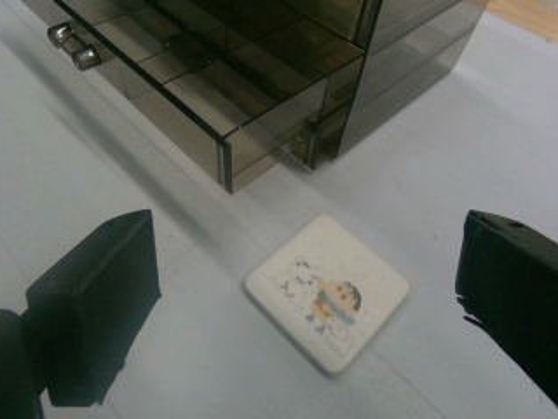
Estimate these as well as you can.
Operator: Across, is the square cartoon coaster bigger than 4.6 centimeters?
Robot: yes
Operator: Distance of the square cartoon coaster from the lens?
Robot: Around 18 centimeters.
